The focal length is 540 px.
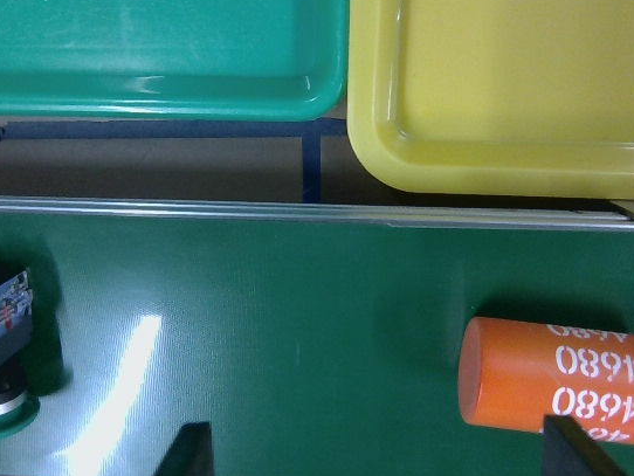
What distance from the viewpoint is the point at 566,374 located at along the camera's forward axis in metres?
0.218

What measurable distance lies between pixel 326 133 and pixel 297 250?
84mm

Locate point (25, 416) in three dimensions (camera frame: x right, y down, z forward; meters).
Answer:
(-0.140, 0.086, 0.265)

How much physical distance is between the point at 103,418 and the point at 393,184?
18.9 centimetres

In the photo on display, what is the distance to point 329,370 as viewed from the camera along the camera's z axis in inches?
10.22

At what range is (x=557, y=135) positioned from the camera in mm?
284

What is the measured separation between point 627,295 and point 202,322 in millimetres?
192

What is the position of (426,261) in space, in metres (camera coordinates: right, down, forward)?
(0.048, 0.010, 0.240)

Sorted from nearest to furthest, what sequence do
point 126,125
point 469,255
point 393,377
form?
point 469,255
point 393,377
point 126,125

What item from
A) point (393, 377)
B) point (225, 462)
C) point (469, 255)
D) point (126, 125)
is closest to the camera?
point (469, 255)

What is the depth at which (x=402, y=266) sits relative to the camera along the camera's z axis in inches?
9.49

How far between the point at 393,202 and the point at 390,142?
44mm

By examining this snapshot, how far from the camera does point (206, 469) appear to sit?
14.0 centimetres

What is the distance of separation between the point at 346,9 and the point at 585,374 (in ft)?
0.628

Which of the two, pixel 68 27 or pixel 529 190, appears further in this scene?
pixel 68 27

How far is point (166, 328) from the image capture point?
0.261m

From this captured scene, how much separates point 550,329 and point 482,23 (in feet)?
0.504

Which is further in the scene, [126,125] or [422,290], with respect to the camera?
[126,125]

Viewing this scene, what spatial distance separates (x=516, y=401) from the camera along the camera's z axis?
0.722 feet

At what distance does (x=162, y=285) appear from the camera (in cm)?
25.5

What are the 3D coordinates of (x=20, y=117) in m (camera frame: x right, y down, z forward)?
(-0.167, -0.068, 0.310)

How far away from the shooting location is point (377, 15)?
9.81 inches

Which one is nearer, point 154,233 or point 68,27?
point 154,233
